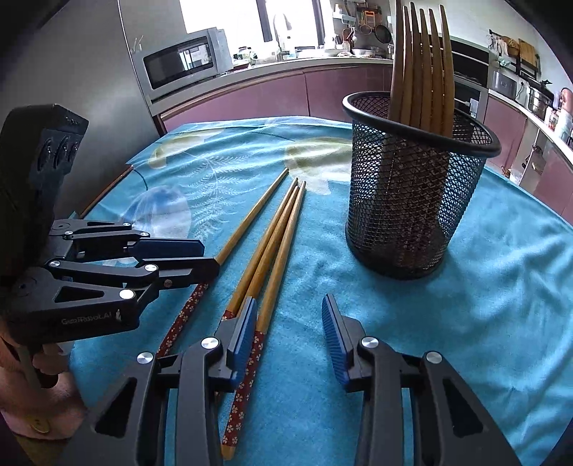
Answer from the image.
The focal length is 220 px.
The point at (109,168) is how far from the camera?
It's about 426 millimeters away.
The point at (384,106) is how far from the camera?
It's about 112 millimeters away.
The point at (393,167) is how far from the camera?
It's about 85 millimeters away.
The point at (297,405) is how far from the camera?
It's about 93 millimeters away.
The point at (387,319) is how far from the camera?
It's about 116 millimeters away.
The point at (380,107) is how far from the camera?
It's about 112 millimeters away.
